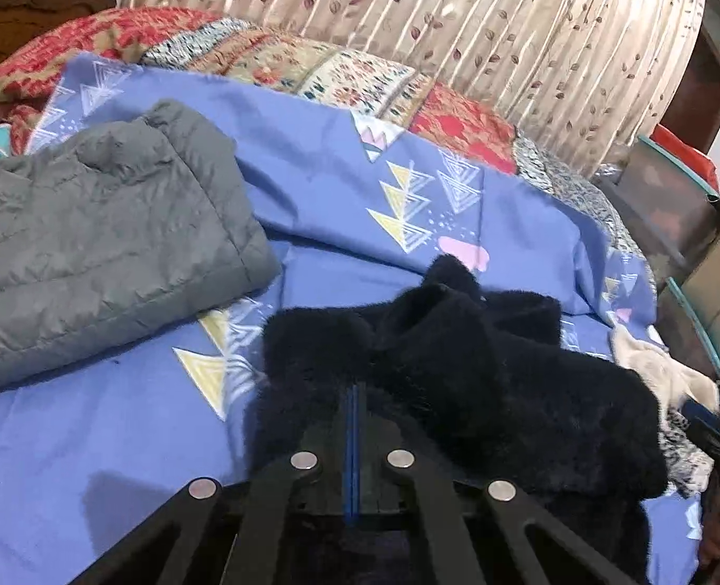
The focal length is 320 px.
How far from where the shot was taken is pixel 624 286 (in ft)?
1.897

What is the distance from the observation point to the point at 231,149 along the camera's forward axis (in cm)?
31.5

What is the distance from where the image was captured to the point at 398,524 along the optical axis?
0.205ft

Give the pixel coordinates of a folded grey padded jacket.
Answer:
[77,252]

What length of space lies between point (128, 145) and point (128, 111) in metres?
0.150

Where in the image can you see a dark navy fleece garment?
(482, 368)

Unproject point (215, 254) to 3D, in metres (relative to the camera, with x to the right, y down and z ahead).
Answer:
(-0.122, -0.033, 0.254)

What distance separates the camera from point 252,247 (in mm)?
284

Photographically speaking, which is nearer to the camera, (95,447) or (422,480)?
(422,480)

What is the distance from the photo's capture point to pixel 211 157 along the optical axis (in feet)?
0.925

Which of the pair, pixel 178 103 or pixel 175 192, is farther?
pixel 178 103

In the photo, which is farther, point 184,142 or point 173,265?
point 184,142

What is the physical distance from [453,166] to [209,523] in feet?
1.675

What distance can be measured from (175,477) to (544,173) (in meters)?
0.785

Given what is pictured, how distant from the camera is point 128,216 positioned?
0.238 metres

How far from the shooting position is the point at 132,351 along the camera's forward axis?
0.741 feet

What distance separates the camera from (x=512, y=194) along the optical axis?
48.0 cm

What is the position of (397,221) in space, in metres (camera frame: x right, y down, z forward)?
(0.050, -0.096, 0.425)

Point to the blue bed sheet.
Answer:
(88, 457)

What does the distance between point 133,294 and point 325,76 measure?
42.3 centimetres
